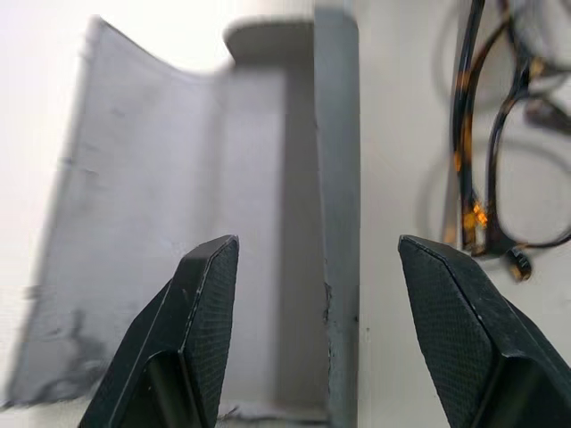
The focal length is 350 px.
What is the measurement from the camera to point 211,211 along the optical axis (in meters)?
0.148

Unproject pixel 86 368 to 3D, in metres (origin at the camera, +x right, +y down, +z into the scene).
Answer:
(-0.069, 0.054, 0.122)

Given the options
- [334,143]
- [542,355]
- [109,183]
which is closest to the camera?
[542,355]

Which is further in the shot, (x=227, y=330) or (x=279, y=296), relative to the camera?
(x=279, y=296)

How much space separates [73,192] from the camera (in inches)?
5.23

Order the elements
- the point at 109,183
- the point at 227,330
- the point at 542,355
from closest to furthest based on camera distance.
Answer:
1. the point at 542,355
2. the point at 227,330
3. the point at 109,183

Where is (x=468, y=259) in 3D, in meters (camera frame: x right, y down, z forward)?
(0.040, 0.009, 0.077)

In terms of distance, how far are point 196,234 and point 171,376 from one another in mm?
90

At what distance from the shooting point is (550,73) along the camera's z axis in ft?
0.445

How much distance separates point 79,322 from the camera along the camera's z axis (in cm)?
12.6

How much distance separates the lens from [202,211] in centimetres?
14.9

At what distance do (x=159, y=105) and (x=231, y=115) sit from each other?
38mm

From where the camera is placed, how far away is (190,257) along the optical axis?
80 mm

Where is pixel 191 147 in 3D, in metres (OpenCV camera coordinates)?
(-0.043, -0.032, 0.162)

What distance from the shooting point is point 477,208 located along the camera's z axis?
0.128m

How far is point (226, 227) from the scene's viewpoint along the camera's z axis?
0.471ft

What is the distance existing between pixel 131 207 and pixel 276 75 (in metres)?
0.088

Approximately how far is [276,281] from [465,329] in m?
0.075

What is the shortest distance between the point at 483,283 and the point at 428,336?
21 mm

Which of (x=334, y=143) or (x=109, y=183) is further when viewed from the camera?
(x=109, y=183)

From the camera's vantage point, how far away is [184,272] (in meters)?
0.075

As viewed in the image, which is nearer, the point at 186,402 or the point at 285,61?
the point at 186,402

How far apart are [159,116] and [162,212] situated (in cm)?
5.0
